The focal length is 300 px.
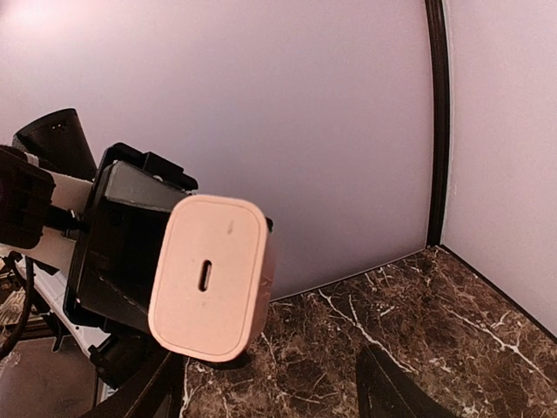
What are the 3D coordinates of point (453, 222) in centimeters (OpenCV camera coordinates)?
(47.2, 3.2, 66.8)

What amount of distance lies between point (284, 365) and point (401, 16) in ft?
2.40

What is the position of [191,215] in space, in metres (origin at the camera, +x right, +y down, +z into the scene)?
(-0.021, 0.001, 0.078)

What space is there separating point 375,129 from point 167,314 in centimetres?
61.1

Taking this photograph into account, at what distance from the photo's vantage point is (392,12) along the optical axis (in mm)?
497

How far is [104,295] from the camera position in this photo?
11.5cm

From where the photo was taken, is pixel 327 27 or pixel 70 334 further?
pixel 70 334

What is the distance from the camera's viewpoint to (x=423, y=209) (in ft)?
2.34

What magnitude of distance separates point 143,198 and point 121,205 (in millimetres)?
13

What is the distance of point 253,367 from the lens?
0.48 m

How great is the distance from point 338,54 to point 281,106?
0.508 feet

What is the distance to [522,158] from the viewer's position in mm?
423

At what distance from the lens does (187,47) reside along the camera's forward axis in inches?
17.51

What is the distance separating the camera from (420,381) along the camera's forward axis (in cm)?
38.6

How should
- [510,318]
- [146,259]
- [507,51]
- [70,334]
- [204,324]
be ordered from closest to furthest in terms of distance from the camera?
[204,324] → [146,259] → [507,51] → [510,318] → [70,334]

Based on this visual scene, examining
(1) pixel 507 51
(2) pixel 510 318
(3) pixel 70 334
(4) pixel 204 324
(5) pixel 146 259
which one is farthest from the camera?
(3) pixel 70 334

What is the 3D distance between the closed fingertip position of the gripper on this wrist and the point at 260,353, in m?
0.47

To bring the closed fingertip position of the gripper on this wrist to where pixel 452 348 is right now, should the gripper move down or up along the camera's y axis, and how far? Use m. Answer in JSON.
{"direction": "down", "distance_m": 0.195}

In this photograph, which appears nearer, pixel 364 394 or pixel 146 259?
pixel 364 394

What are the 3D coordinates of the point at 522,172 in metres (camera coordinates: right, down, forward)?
(0.486, -0.071, 0.429)

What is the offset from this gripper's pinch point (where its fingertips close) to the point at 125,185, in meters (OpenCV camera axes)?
(-0.068, -0.063, 0.035)

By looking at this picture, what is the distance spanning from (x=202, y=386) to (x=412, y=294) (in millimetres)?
456

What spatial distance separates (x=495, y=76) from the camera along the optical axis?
429mm

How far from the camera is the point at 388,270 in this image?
0.66 m

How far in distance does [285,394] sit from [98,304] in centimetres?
41.3

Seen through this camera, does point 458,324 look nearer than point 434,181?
Yes

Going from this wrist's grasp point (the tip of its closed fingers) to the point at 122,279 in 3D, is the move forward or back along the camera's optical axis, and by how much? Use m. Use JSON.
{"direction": "forward", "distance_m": 0.033}
